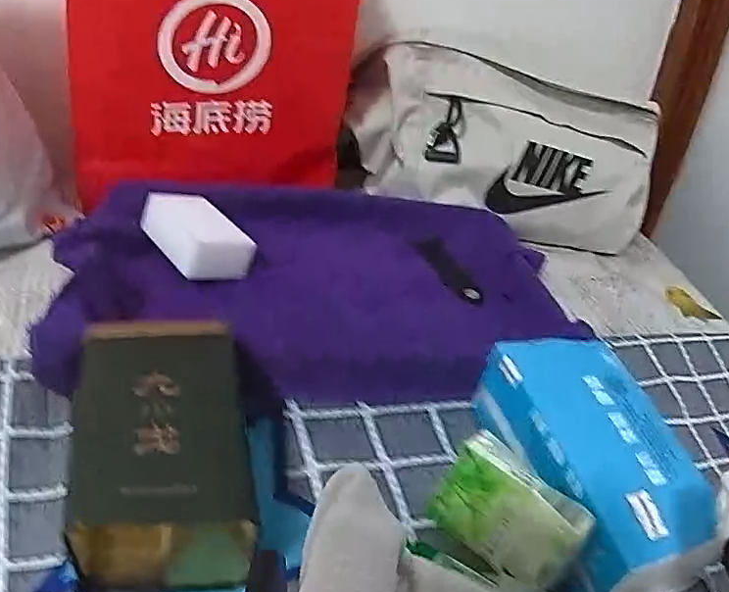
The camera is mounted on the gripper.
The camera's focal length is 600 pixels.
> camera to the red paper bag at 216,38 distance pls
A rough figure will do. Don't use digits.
Seventeen inches.
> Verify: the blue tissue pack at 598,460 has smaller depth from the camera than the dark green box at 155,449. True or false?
False.
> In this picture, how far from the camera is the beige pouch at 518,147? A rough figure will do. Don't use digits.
Twenty-one inches.
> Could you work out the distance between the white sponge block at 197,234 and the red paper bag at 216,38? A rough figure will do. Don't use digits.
Six inches.
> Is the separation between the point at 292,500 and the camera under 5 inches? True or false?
False.
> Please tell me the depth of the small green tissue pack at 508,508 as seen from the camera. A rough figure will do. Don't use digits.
Ten inches.
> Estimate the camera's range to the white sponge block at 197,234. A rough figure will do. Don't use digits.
Sixteen inches.
